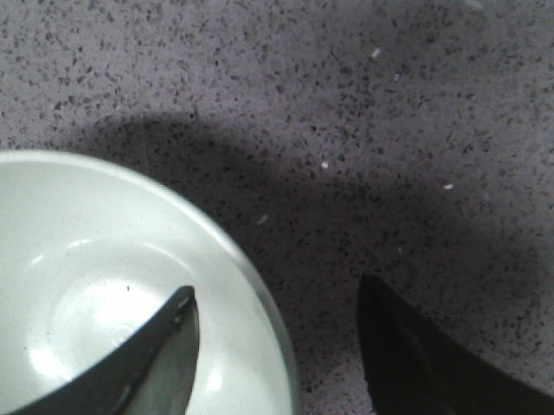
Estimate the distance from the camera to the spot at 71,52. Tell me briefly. That's 0.16 m.
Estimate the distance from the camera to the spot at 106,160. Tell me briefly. That's 0.16 m.
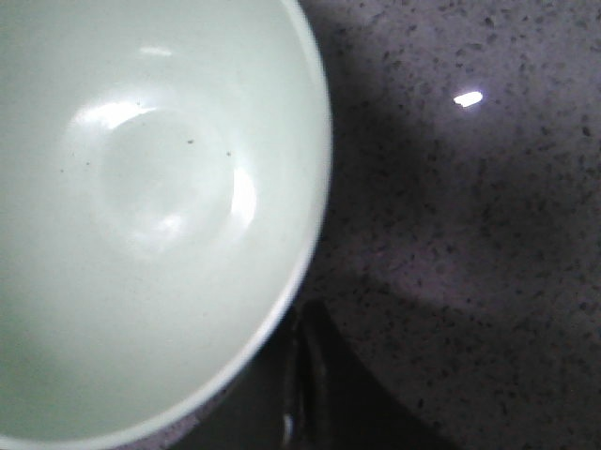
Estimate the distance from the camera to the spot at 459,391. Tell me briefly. That's 0.14 m.
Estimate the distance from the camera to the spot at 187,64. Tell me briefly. That's 0.15 m.
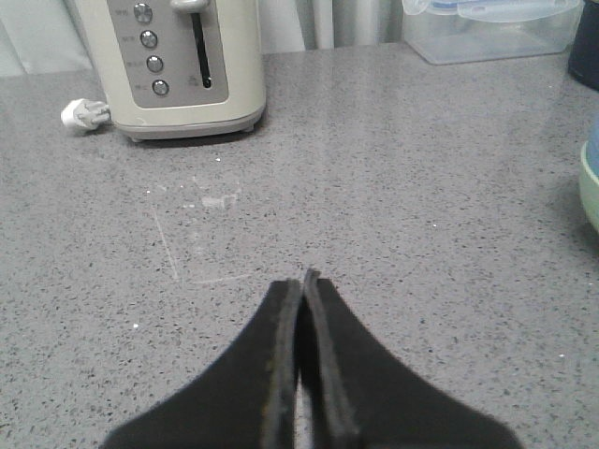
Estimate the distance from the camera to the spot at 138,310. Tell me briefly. That's 0.28 m.
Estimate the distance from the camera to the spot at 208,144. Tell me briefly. That's 0.45 m.
